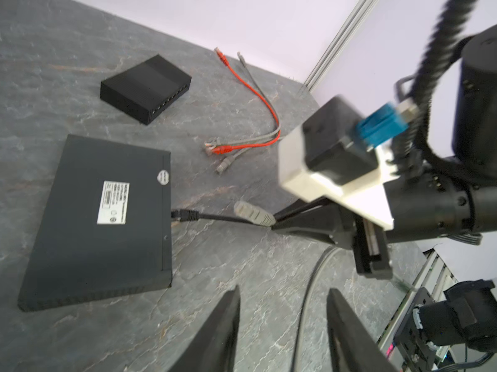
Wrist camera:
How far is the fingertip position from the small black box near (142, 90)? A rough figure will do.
35 cm
